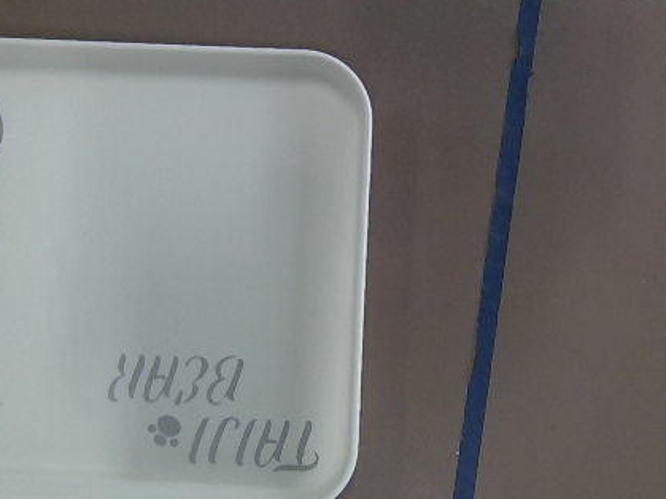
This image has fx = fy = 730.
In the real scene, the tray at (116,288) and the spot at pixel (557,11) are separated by 25.6 centimeters, point to point.
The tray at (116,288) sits 37.1 centimeters from the camera.
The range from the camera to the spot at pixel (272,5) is 36.8 centimeters.
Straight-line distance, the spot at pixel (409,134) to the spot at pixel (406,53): 4.0 centimeters.
